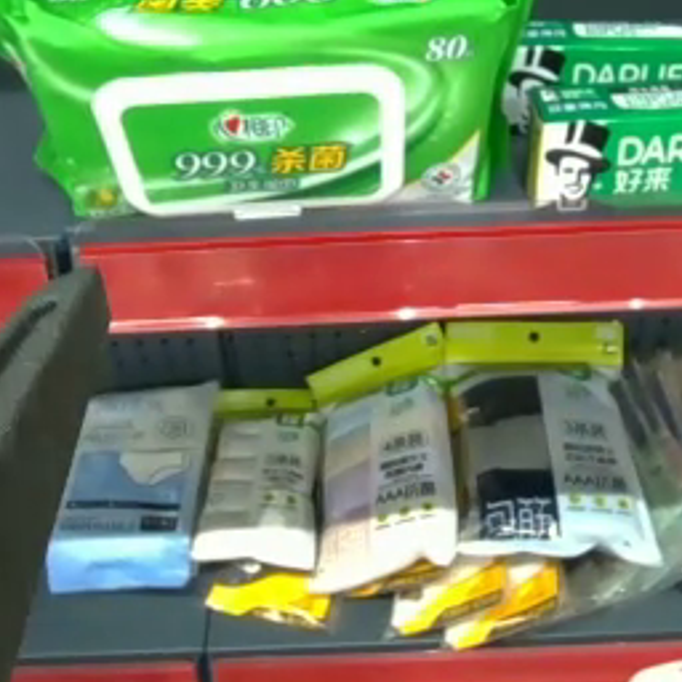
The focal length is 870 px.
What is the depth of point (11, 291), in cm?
38.8
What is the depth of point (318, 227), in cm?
38.6
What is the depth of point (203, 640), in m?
0.710
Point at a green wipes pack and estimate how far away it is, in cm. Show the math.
Location: (270, 83)
Edges: (34, 99), (509, 59)
Size in the image = √((509 − 34)² + (99 − 59)²) = 477 px
Real size ≈ 18.1 cm
Distance from the camera = focal length × real size / size in the image = 870 × 18.1 / 477 = 33.0 cm
